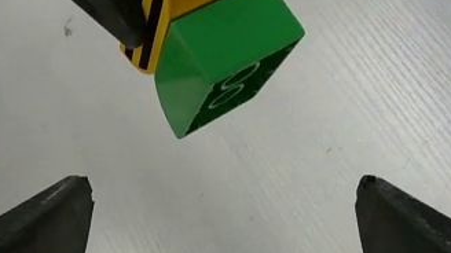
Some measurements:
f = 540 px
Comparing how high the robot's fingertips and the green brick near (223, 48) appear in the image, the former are lower.
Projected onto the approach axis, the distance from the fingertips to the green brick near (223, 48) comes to 19 mm.
